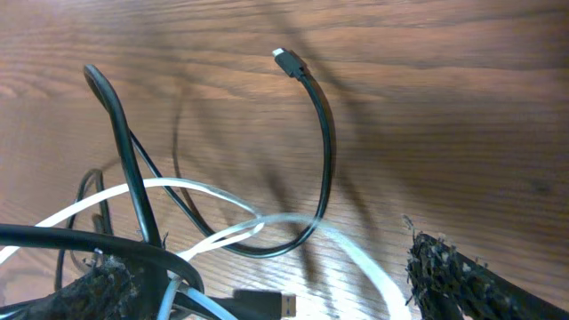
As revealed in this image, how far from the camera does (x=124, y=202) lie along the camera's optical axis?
9.99 inches

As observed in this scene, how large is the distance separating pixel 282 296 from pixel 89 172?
22.6cm

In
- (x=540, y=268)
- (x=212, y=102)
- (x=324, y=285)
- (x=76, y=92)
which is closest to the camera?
(x=540, y=268)

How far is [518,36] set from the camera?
0.152 m

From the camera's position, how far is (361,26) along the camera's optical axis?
19.0 centimetres

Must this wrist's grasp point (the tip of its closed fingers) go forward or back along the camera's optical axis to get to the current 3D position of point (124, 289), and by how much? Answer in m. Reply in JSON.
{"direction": "back", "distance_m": 0.021}

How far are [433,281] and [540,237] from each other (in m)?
0.094

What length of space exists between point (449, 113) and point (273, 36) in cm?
13.4

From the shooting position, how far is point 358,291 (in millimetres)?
164

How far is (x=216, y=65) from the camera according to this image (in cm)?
23.6

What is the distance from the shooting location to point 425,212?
157 mm

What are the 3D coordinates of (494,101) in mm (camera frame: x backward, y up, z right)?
(-152, 30, 113)

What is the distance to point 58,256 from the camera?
0.918 feet

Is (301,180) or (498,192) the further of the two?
(301,180)

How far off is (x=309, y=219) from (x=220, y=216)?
0.223 ft

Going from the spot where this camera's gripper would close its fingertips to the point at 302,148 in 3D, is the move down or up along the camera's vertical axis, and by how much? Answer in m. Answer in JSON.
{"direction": "up", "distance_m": 0.042}

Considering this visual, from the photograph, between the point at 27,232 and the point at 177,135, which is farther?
the point at 177,135

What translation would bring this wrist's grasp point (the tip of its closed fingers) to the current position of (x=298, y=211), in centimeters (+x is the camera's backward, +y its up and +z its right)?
(-9.2, 0.1, 1.1)

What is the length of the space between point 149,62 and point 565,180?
309mm

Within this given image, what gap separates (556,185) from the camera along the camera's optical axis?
136 millimetres

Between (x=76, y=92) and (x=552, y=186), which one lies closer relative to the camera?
(x=552, y=186)

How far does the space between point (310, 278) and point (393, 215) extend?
6.3 centimetres

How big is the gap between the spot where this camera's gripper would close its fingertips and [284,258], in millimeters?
95

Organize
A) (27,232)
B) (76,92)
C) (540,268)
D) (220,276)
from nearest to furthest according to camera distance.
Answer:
(27,232) < (540,268) < (220,276) < (76,92)

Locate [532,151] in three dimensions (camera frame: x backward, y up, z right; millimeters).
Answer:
(-142, 3, 125)

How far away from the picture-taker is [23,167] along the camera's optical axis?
33.3cm

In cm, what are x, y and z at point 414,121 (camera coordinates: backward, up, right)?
(-16.6, 2.1, 7.7)
